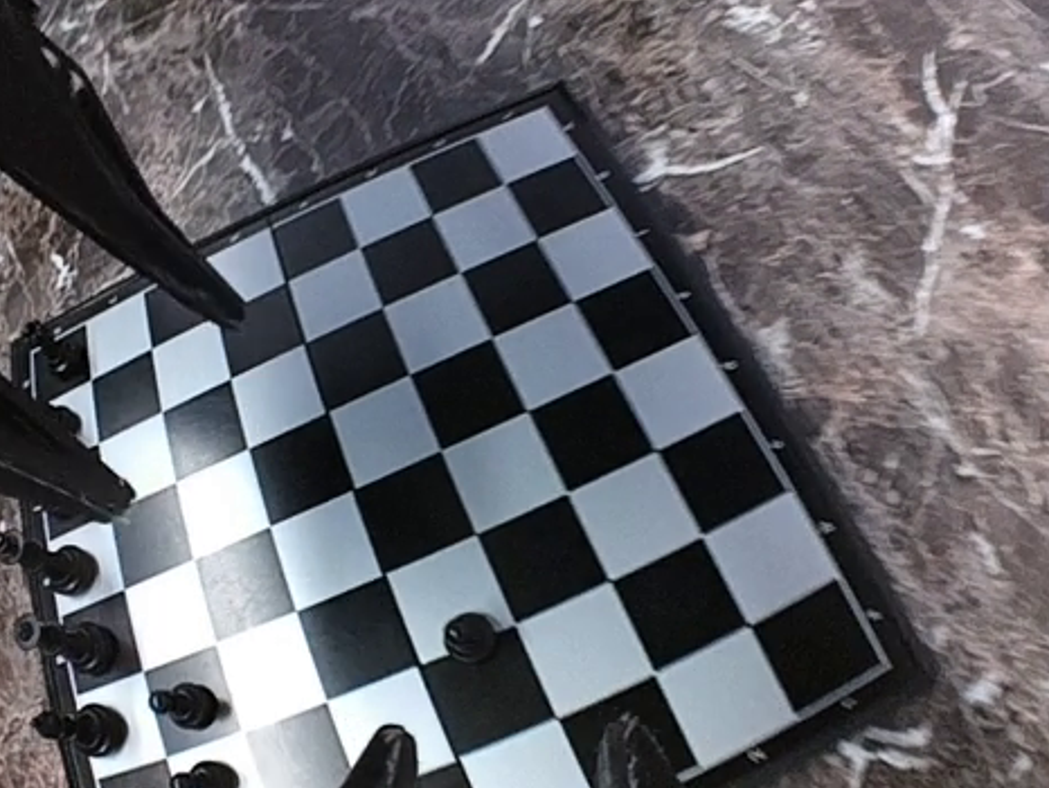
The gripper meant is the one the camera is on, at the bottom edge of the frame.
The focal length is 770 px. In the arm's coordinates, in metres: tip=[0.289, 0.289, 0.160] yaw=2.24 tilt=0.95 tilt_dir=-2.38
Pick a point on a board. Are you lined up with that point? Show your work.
Board: pixel (485, 399)
Spot straight below the gripper: (566, 753)
Gap right in the picture ≈ -0.024 m
Gap up in the picture ≈ 0.116 m
Picture right, in the arm's axes = (cos(yaw), sin(yaw)) = (cos(2.24), sin(2.24)) = (-0.620, 0.784)
Picture up, in the arm's axes = (-sin(yaw), cos(yaw)) = (-0.784, -0.620)
Move = gap right * picture right + gap up * picture up = -0.024 * (-0.620, 0.784) + 0.116 * (-0.784, -0.620) = (-0.076, -0.091) m
Goal = tip + move = (0.289, 0.289) + (-0.076, -0.091) = (0.213, 0.198) m
Length of the move = sqrt((-0.076)^2 + (-0.091)^2) = 0.119 m
Lined up (within 0.02 m)? 0.119 >= 0.02, so no
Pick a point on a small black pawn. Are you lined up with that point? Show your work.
Small black pawn: pixel (84, 645)
Spot straight below the gripper: (566, 753)
Gap right in the picture ≈ -0.165 m
Gap up in the picture ≈ 0.026 m
Picture right, in the arm's axes = (cos(yaw), sin(yaw)) = (cos(2.24), sin(2.24)) = (-0.620, 0.784)
Picture up, in the arm's axes = (-sin(yaw), cos(yaw)) = (-0.784, -0.620)
Move = gap right * picture right + gap up * picture up = -0.165 * (-0.620, 0.784) + 0.026 * (-0.784, -0.620) = (0.082, -0.145) m
Goal = tip + move = (0.289, 0.289) + (0.082, -0.145) = (0.371, 0.144) m
Length of the move = sqrt(0.082^2 + (-0.145)^2) = 0.167 m
Lined up (within 0.02 m)? 0.167 >= 0.02, so no
